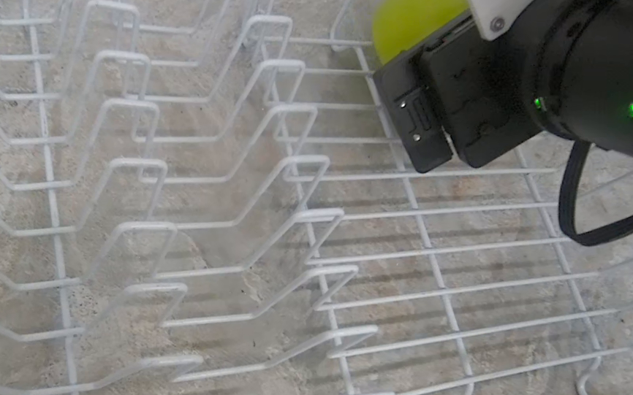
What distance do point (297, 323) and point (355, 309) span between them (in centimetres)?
4.3

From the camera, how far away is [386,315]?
0.332 metres

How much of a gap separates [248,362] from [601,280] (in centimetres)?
30.1

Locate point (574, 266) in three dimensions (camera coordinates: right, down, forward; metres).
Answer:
(0.184, 0.054, 0.437)

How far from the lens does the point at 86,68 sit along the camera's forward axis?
0.303 m

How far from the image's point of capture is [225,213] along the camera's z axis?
0.306m

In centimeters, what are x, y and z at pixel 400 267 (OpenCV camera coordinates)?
(5.2, 4.6, 35.5)

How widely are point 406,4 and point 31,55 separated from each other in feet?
0.772

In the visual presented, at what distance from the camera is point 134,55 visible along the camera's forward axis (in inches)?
12.49

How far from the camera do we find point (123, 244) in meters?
0.264

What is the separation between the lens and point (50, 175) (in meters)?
0.242

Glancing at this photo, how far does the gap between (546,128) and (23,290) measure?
26.1 cm

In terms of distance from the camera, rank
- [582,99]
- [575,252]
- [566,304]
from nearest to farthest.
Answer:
[582,99] → [566,304] → [575,252]

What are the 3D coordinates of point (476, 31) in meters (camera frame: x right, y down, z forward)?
(0.071, -0.072, 0.286)

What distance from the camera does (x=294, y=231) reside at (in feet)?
1.070

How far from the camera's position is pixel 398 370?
318mm

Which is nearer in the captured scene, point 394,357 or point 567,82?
point 567,82

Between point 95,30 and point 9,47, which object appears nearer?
point 9,47

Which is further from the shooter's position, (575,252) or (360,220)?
(575,252)

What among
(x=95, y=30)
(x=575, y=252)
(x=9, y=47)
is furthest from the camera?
(x=575, y=252)

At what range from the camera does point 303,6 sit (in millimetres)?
425

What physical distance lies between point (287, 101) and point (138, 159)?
12.2 centimetres

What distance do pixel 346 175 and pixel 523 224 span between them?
0.490 feet
